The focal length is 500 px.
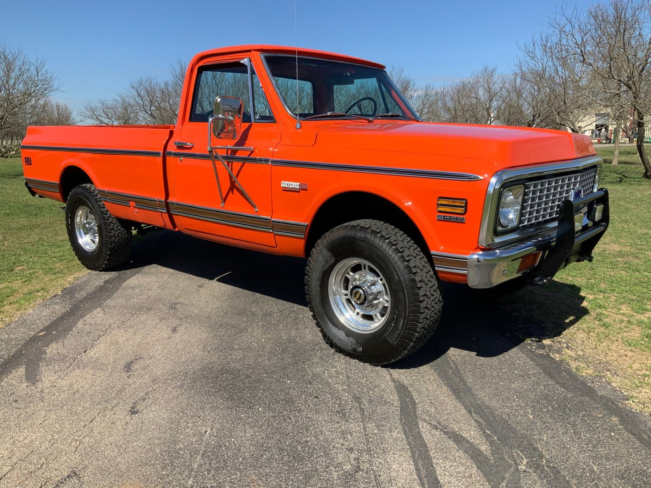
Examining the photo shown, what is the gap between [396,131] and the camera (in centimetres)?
334

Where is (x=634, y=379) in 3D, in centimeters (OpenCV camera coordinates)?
(201, 88, 324)

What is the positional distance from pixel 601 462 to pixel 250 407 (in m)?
1.87

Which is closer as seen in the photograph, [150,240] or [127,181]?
[127,181]

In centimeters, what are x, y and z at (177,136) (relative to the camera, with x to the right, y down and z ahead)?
(-132, -97, 446)

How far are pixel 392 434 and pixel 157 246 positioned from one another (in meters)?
5.06

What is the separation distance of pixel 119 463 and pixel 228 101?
2.40 m

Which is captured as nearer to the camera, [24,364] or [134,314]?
[24,364]

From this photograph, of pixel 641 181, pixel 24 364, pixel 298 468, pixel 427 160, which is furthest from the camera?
pixel 641 181

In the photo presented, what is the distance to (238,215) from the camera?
4.04 m

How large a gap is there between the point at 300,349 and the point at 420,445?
52.7 inches

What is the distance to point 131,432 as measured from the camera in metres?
2.73

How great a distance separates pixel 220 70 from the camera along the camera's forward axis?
437 centimetres

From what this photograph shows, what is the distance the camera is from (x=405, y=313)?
3125 millimetres

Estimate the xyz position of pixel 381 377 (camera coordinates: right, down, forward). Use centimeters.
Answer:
(37, 89, 331)

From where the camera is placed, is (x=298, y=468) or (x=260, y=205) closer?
(x=298, y=468)

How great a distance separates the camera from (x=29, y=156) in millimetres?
6070

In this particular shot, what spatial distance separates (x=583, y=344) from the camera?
379cm

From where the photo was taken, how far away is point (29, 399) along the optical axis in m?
3.05

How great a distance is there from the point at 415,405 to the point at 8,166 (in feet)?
85.0

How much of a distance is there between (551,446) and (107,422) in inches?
95.0

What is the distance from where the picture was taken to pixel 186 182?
4.39m

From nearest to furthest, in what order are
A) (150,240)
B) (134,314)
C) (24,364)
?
(24,364) → (134,314) → (150,240)
